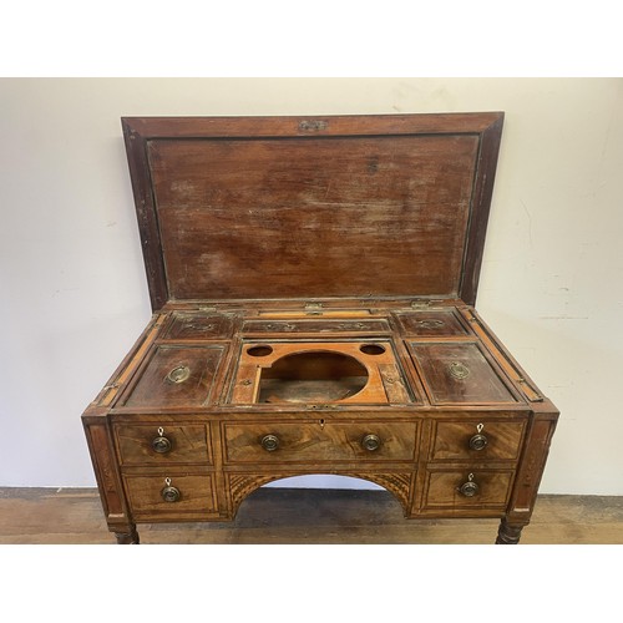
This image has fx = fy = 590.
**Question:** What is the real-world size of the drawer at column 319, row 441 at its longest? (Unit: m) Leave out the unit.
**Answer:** 0.40

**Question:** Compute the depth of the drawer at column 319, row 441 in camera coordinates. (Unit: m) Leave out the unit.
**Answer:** 1.23

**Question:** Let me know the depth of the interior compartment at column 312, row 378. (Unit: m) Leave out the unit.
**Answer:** 1.51

